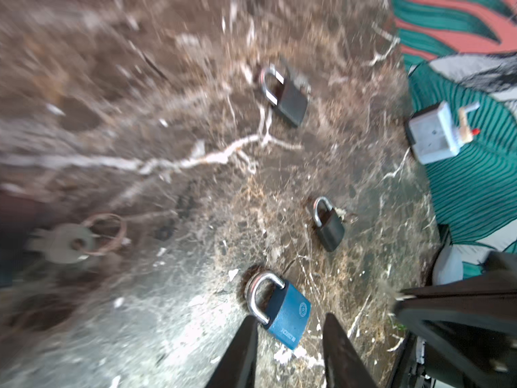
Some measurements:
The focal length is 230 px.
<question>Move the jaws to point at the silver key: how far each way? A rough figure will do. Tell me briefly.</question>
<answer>That's 10 cm to the left and 2 cm up.</answer>
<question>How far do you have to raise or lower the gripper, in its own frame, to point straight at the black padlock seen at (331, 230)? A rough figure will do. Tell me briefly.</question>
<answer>You'd move 4 cm down.</answer>
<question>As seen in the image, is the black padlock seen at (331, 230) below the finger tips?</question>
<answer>No.</answer>
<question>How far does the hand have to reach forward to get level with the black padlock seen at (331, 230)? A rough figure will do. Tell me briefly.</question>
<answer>About 12 cm.</answer>
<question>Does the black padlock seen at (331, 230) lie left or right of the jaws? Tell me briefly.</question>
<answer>It's right for the black padlock seen at (331, 230).</answer>
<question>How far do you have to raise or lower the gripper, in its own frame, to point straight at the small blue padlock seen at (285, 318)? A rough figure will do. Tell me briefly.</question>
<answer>Move the gripper 7 cm down.</answer>
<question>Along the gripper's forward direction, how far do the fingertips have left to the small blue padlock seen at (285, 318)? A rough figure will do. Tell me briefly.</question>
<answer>Roughly 6 cm.</answer>
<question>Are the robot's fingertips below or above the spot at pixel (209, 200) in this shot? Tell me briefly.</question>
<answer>The robot's fingertips appear below the spot at pixel (209, 200) in the shot.</answer>
